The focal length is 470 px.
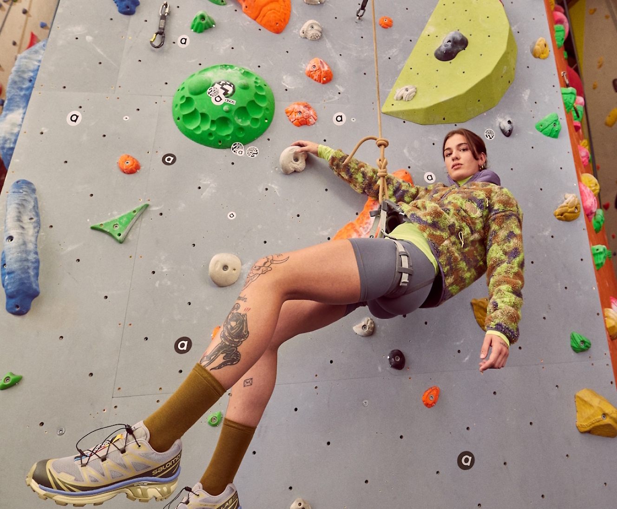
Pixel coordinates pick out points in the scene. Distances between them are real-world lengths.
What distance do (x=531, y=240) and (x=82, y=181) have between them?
7.63 ft

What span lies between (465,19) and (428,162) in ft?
3.40

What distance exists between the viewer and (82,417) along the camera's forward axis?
1.82 meters

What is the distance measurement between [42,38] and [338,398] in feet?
9.28

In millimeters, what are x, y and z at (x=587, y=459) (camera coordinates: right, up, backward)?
(1346, -985, -2256)

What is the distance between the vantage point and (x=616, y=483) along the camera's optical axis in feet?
7.41

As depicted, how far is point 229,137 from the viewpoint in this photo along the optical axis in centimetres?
232

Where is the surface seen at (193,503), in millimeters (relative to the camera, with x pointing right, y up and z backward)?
(-357, -772, -1454)

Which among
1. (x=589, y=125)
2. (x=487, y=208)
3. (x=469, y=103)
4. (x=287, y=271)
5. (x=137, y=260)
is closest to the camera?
(x=287, y=271)

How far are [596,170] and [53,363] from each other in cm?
399

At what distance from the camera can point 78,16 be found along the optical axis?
8.21 ft

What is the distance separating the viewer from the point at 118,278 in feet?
6.70

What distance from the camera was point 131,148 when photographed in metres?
2.27

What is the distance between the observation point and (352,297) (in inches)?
57.4

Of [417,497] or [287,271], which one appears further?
[417,497]

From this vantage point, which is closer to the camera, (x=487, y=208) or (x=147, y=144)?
(x=487, y=208)

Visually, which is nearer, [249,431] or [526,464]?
[249,431]

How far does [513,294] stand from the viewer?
5.27ft

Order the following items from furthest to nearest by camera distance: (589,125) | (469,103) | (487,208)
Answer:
1. (589,125)
2. (469,103)
3. (487,208)

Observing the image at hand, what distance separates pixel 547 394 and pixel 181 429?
6.02 feet

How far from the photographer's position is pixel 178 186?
88.1 inches

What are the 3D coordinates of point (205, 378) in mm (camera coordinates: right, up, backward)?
(-275, -328, -1244)

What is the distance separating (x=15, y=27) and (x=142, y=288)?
1.95 meters
